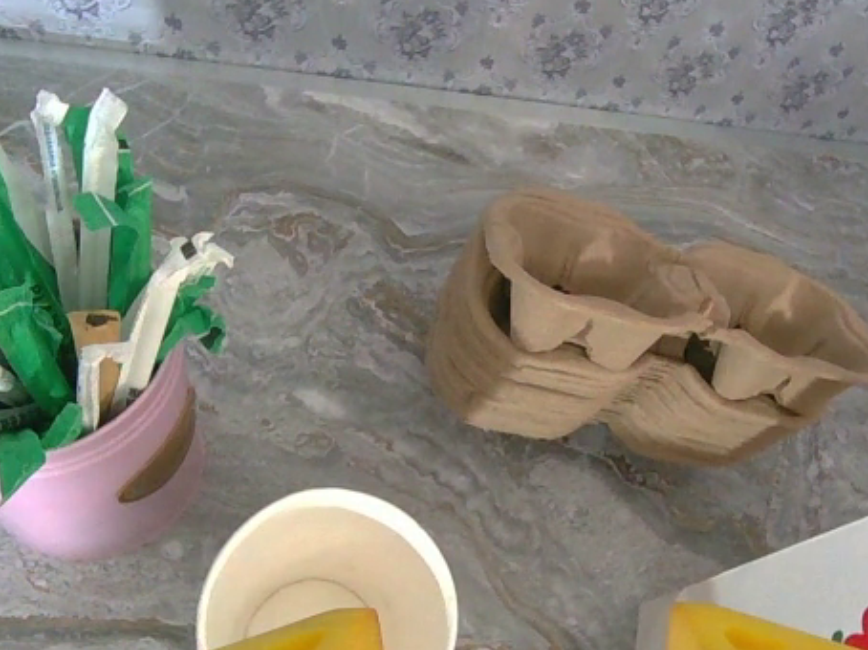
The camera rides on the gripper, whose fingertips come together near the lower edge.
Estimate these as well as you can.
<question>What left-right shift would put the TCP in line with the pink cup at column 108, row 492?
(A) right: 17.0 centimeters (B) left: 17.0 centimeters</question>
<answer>(B)</answer>
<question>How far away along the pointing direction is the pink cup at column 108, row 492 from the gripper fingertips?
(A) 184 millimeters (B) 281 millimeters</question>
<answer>(A)</answer>
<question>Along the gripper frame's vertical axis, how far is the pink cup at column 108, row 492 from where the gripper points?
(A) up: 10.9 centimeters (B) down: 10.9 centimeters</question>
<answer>(B)</answer>
